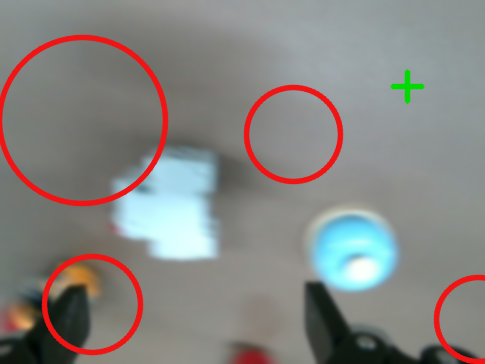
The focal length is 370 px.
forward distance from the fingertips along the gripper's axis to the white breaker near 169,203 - 3.9 in
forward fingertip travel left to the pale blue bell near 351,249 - 3.8 in
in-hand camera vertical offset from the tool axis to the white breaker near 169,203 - 0.6 in up
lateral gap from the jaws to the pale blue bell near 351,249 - 4.2 in to the right
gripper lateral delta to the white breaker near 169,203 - 1.0 in to the left
